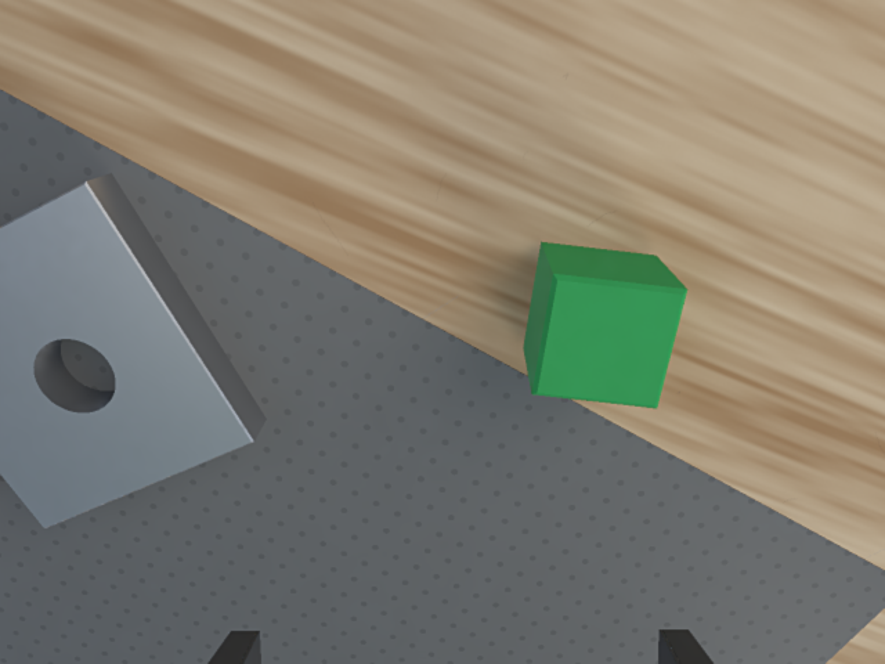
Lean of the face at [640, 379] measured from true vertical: 90°
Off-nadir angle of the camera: 22°
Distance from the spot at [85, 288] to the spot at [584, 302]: 14 centimetres
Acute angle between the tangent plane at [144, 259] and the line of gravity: 1°
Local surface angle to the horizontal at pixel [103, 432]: 0°
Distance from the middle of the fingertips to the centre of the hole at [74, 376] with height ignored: 12 centimetres
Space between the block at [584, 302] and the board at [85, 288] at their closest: 9 centimetres
